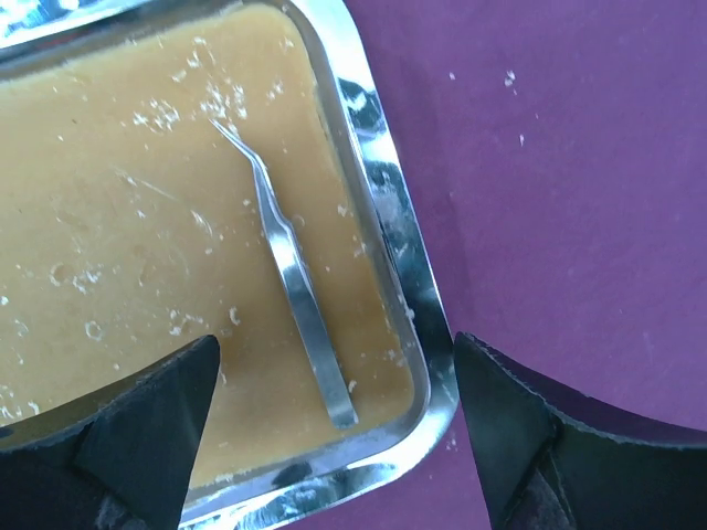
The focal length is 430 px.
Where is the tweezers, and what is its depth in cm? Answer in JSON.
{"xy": [278, 229], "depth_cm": 15.0}
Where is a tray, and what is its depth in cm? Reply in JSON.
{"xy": [273, 496], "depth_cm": 16.4}
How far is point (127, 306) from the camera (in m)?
0.150
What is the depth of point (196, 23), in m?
0.133
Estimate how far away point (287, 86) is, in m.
0.141
